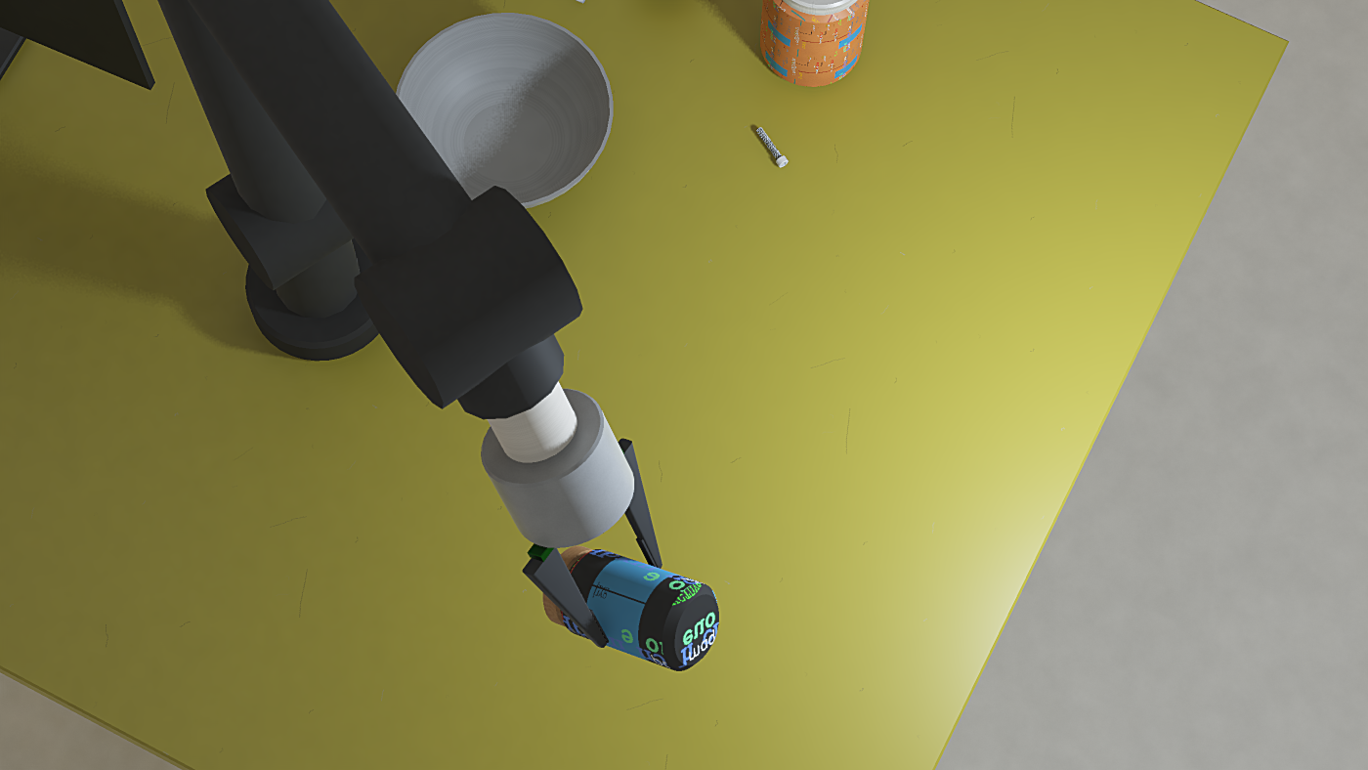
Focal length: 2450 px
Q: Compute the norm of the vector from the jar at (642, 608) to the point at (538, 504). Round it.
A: Roughly 13 cm.
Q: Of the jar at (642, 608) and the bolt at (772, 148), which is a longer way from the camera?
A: It's the bolt.
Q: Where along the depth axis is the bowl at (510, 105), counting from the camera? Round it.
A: The camera is 212 cm from the bowl at (510, 105).
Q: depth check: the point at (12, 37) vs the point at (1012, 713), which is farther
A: The point at (1012, 713) sits farther back.
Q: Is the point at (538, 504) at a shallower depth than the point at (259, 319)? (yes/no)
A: yes
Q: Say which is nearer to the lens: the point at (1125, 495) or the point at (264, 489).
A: the point at (264, 489)
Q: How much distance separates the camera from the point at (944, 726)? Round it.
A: Roughly 193 cm.
